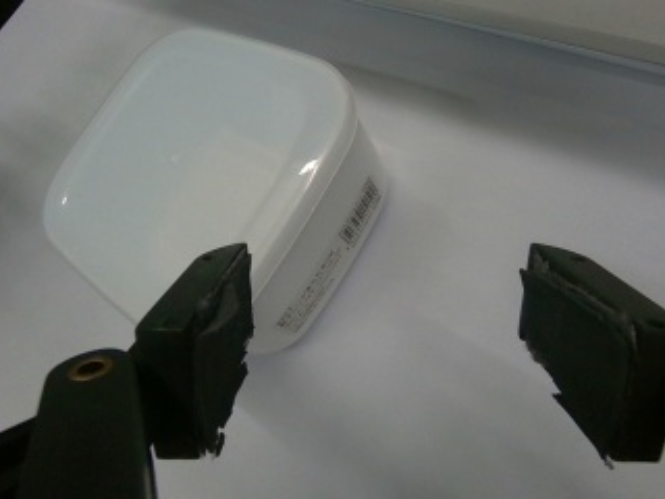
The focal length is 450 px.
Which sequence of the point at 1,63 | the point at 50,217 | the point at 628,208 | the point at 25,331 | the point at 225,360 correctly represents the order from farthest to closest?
the point at 1,63, the point at 25,331, the point at 50,217, the point at 628,208, the point at 225,360

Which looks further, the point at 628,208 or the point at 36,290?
the point at 36,290

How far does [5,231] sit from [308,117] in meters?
0.273

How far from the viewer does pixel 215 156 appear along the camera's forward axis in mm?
166

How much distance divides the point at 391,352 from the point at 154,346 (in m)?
0.129

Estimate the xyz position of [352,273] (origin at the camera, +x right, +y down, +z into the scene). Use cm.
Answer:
(0.9, 1.1, 20.3)

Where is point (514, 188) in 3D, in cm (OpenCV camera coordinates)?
(7.6, -2.6, 18.6)

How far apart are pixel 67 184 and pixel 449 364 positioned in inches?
6.93

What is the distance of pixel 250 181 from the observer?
0.155m

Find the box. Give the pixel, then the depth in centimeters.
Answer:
(208, 177), 16.4 centimeters

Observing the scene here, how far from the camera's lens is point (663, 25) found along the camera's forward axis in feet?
0.548

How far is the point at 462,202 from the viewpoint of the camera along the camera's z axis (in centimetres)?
19.3

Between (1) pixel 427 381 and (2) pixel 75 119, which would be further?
(2) pixel 75 119

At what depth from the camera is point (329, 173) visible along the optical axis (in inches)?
5.96

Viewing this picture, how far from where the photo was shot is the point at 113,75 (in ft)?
1.087

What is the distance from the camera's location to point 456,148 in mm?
203

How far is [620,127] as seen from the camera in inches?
6.91

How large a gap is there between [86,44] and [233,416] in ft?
1.060
